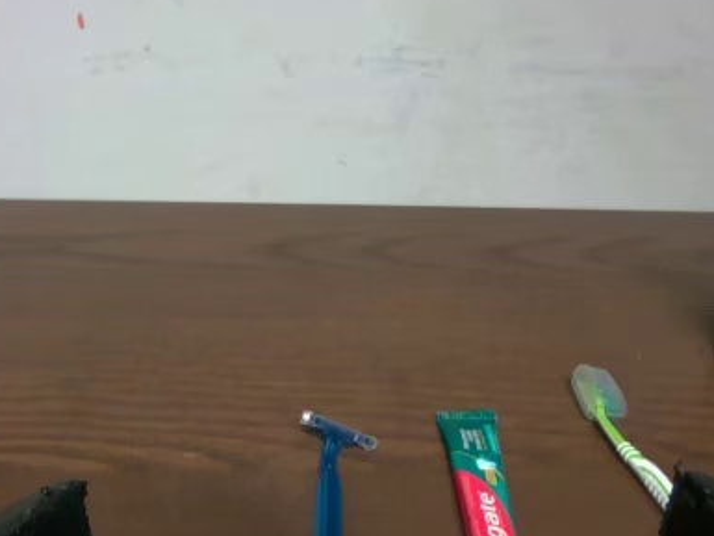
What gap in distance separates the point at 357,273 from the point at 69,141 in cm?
31.4

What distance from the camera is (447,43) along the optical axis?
552 millimetres

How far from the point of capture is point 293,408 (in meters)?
0.36

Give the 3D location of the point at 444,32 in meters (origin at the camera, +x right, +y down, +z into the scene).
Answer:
(0.078, -0.211, 0.548)

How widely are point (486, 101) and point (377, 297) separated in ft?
0.78

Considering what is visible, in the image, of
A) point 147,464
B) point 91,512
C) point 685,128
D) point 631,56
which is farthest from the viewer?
point 685,128

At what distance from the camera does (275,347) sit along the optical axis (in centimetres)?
41.1

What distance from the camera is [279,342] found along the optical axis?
1.370ft

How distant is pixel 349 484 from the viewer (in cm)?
30.8

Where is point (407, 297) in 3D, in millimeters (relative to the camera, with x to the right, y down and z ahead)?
(39, 24, 473)

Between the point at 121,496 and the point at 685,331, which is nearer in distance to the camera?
the point at 121,496

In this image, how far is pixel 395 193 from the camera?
0.62 metres

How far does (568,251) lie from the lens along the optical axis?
55.6 cm

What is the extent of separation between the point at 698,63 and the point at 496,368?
0.39 metres

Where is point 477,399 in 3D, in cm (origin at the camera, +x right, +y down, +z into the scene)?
(7.5, 8.2, 37.1)

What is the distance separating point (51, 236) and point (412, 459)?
39.8 cm

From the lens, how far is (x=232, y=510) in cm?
29.2

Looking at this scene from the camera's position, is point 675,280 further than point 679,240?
No

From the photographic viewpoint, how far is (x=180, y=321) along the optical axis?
0.43 m

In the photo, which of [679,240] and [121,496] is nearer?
[121,496]

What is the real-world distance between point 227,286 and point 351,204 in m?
0.20

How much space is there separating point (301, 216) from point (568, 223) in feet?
0.89

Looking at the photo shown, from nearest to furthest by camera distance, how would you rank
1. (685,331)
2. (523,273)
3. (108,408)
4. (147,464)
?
(147,464) → (108,408) → (685,331) → (523,273)
